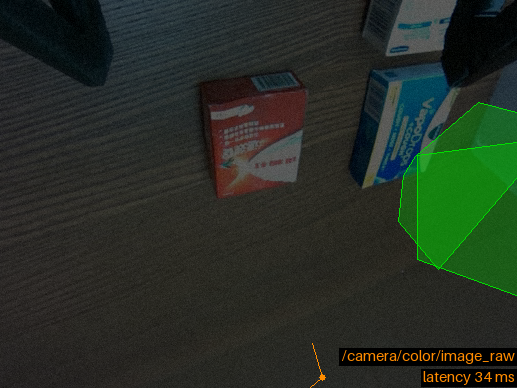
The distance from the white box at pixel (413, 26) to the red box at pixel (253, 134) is 130 millimetres.
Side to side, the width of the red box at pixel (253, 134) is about 73 millimetres.
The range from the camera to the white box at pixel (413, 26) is 232 millimetres.
